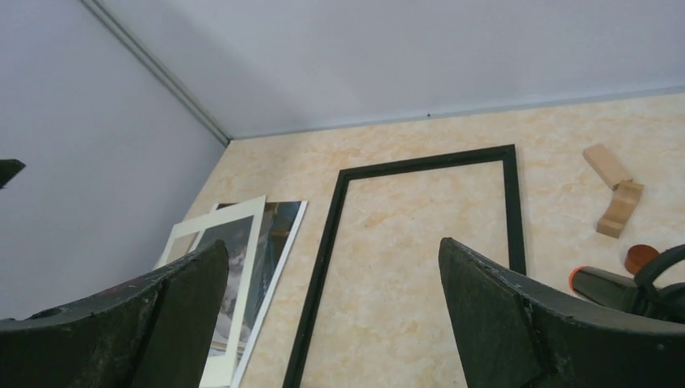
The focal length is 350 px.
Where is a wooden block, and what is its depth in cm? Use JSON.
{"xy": [600, 158], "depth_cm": 51.3}
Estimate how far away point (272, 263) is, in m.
0.69
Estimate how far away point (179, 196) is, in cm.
98.1
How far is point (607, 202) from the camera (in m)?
0.48
